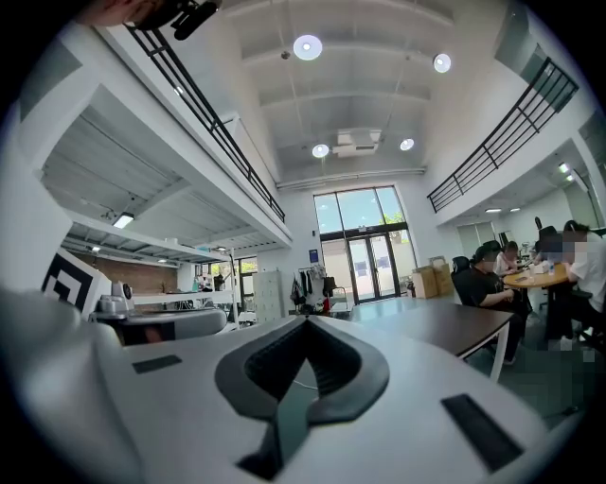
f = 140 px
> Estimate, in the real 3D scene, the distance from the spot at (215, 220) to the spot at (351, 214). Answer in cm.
473.5
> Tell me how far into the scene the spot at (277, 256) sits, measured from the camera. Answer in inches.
206.1
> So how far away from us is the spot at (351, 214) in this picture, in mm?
5516
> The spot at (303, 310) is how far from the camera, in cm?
442.3
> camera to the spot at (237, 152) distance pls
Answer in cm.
237.5
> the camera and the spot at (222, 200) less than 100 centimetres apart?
no
